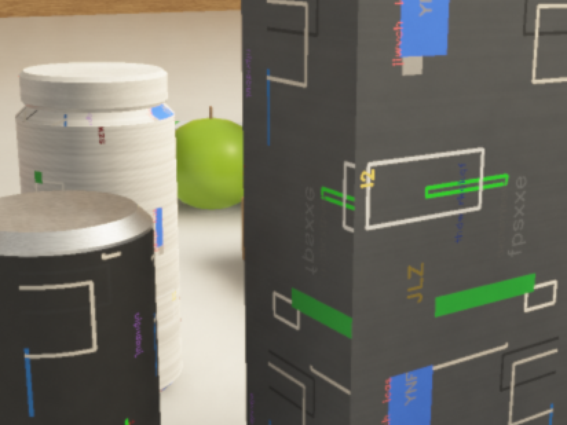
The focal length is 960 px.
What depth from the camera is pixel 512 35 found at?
0.278 meters

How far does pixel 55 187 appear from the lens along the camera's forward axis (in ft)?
1.366

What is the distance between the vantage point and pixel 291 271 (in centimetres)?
29.3

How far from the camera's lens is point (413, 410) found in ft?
0.950

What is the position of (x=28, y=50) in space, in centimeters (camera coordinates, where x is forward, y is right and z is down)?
(211.5, -54.7, -34.9)

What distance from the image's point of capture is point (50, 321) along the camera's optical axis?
0.806 ft

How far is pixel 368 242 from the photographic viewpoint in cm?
26.5

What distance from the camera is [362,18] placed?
0.248 meters

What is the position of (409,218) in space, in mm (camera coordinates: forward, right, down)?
(272, 36, 2)

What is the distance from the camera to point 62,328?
0.810ft

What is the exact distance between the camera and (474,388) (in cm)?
30.2
